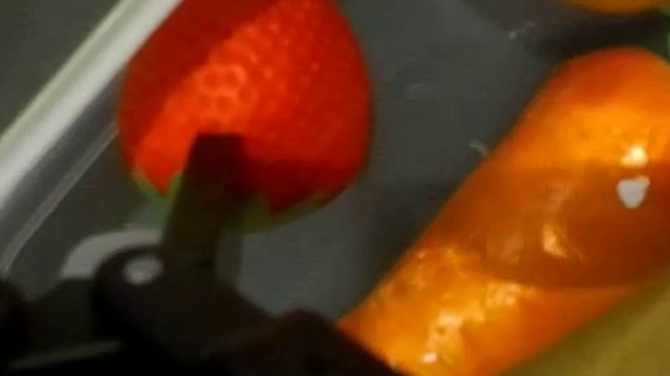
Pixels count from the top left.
1. Suppose a detector swapped the horizontal pixel positions of the red strawberry near (263, 61) and the orange carrot, with x growing rightward. Would the x-value it gives the red strawberry near (263, 61) be too small or too large?
Too large
2. Which way does the red strawberry near (263, 61) slide in the picture if it's pulled toward the orange carrot, left or right?
Right
3. If this photo were turned upside down, which would then appear lower in it: the red strawberry near (263, 61) or the orange carrot?
The red strawberry
